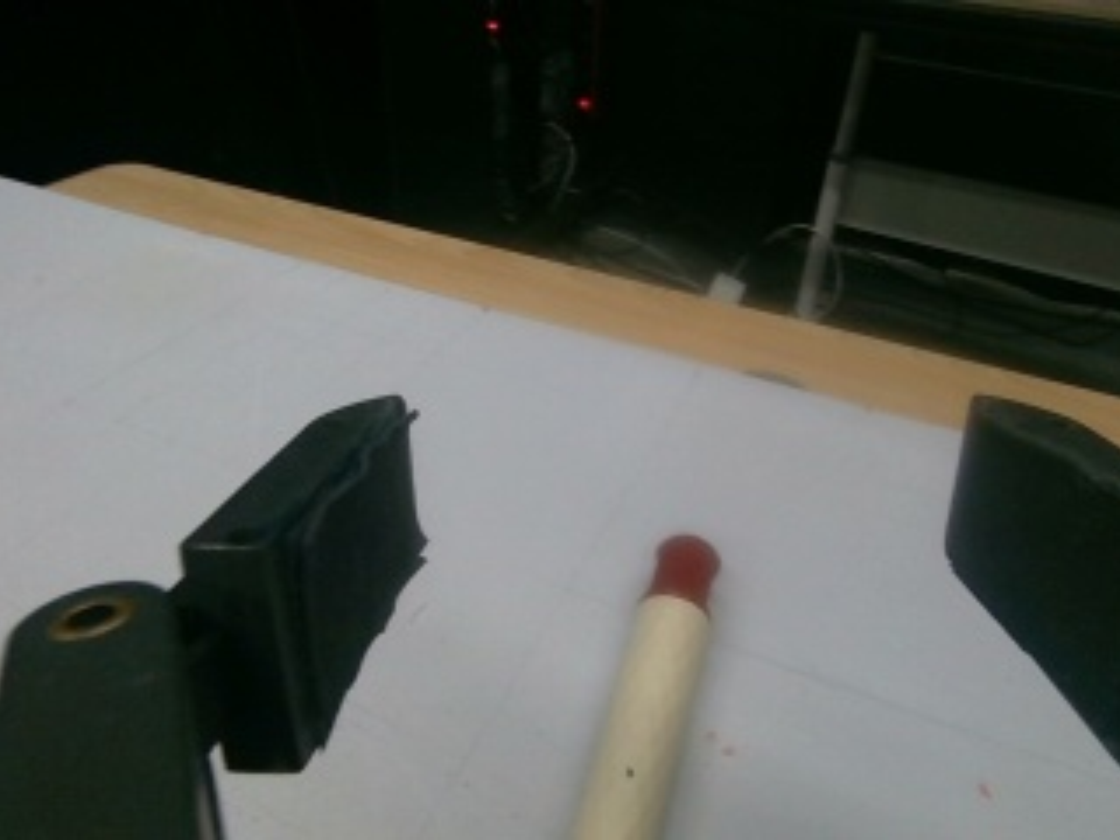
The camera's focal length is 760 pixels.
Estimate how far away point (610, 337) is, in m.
0.418
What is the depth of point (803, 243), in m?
1.739
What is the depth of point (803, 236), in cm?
173.3
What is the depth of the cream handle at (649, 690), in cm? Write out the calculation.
Physical size ≈ 2.2 cm
Edges: (616, 682), (694, 702)
Apparent size = √((694 − 616)² + (702 − 682)²) = 81 px
Distance from the camera = focal length × physical size / apparent size = 760 × 2.2 / 81 = 20.6 cm
